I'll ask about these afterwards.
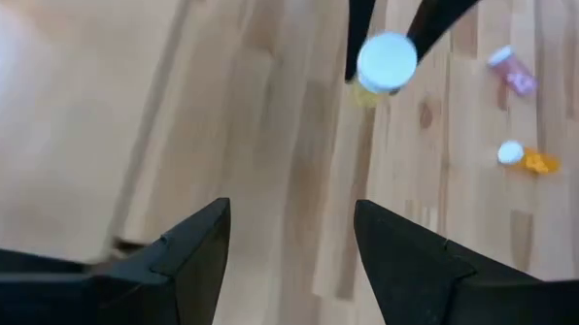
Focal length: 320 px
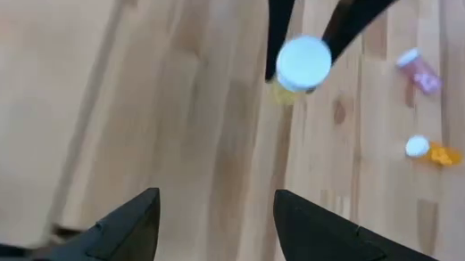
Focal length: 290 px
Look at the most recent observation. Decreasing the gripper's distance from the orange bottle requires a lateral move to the right.
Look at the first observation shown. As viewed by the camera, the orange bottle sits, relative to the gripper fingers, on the right.
